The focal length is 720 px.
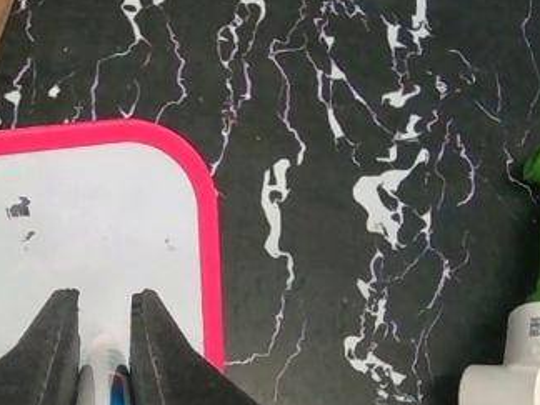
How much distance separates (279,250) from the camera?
0.36 metres

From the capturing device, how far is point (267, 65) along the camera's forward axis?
1.290 feet

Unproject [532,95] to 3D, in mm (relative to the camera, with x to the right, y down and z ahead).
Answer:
(136, -57, 424)

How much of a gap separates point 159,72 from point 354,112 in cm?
10.4

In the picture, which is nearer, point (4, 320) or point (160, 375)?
point (160, 375)

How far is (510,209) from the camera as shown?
394 mm

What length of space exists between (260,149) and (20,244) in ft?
0.73

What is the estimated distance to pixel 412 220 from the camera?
0.38m

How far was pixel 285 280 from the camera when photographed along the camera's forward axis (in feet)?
1.15

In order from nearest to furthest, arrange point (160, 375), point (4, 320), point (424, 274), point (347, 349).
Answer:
point (160, 375) → point (4, 320) → point (347, 349) → point (424, 274)

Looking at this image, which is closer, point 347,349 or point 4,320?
point 4,320

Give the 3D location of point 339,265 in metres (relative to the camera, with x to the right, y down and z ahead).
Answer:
(0.031, 0.030, 0.361)

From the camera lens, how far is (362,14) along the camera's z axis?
0.42m

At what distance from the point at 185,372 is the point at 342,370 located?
255 mm

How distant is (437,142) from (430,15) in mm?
78

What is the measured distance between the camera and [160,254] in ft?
0.58

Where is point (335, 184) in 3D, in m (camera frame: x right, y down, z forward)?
(0.031, -0.009, 0.377)

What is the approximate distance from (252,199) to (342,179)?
48mm

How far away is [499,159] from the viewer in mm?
404

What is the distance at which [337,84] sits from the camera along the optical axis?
0.40m

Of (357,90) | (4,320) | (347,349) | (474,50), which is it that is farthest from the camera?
(474,50)

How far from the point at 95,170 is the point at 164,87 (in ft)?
0.69

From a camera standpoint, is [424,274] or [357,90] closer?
[424,274]
